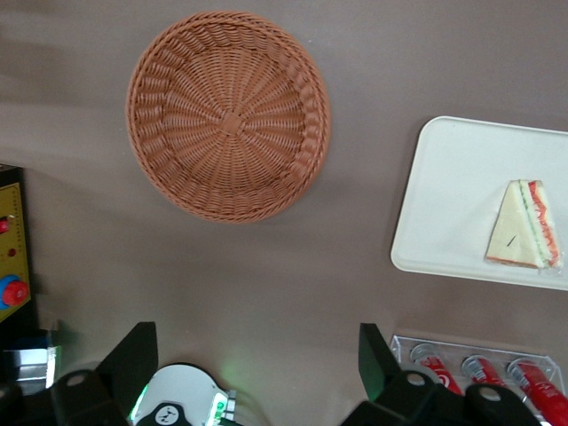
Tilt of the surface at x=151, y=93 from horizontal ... 57°
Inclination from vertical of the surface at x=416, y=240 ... 90°
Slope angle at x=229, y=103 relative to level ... 3°
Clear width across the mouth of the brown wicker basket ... 273 millimetres
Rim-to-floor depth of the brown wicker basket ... 46 millimetres
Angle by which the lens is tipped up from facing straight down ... 19°
